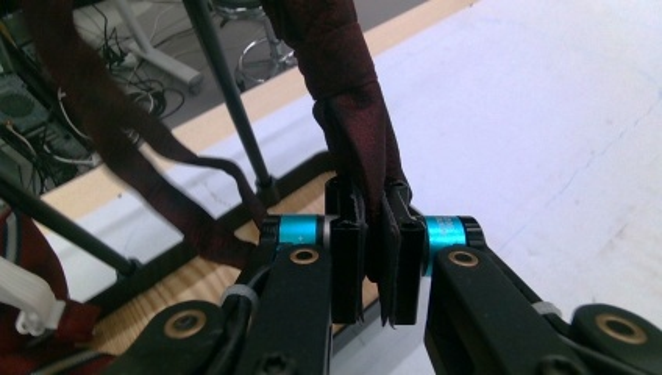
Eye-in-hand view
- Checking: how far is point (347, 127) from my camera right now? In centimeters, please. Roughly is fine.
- 9 cm
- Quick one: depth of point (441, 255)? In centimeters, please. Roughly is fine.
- 7 cm
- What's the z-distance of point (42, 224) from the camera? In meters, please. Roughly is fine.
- 0.14 m
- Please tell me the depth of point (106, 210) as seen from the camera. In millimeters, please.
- 253 mm
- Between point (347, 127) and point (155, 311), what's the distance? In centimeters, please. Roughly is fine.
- 17 cm
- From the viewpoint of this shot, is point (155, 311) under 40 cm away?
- Yes
